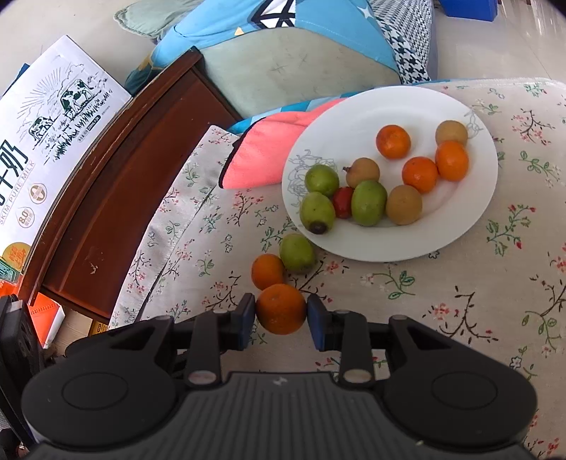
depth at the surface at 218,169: 40.3 centimetres.
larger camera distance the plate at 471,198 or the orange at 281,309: The plate.
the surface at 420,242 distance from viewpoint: 16.4 centimetres.
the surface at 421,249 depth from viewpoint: 16.1 centimetres.
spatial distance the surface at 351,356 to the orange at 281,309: 6.4 centimetres.
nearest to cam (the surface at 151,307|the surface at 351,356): The surface at 351,356.
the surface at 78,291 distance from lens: 29.7 centimetres.
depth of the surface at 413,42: 42.5 centimetres.
